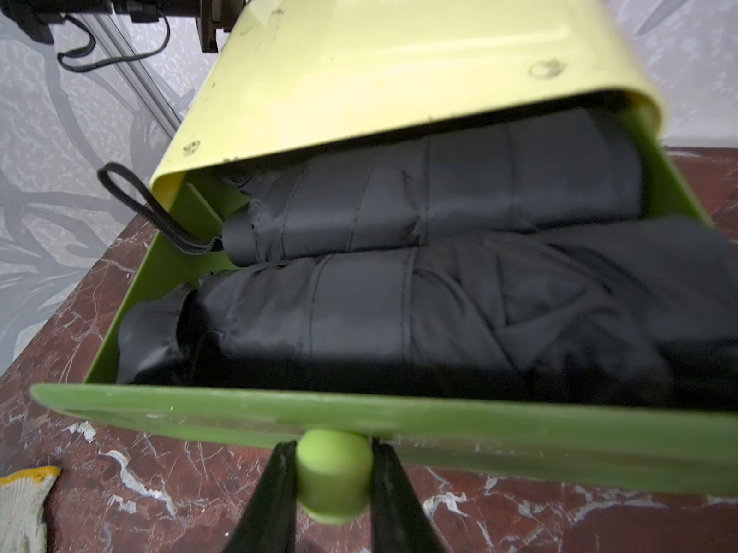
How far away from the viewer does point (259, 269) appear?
0.341 ft

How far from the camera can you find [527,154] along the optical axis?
0.101 meters

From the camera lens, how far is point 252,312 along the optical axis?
3.75 inches

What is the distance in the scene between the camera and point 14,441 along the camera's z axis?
0.324 meters

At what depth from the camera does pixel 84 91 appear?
476 millimetres

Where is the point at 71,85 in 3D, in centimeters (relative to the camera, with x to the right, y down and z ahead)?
(-49.3, -29.7, 45.9)

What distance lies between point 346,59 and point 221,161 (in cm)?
6.7

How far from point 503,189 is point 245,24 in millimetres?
190

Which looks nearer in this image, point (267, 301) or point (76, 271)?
point (267, 301)

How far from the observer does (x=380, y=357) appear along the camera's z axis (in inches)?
3.26

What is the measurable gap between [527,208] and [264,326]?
85mm

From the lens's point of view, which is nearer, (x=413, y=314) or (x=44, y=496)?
(x=413, y=314)

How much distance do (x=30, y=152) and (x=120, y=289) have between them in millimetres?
253

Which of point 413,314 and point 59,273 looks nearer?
point 413,314

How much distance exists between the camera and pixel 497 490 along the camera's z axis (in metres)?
0.233

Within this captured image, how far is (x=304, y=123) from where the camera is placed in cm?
11.8

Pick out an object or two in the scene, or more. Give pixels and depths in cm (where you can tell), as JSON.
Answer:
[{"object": "drawer chest", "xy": [377, 71], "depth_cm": 12.3}, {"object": "top drawer", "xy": [473, 423]}]

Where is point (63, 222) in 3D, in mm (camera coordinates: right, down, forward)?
(-527, -87, 475)
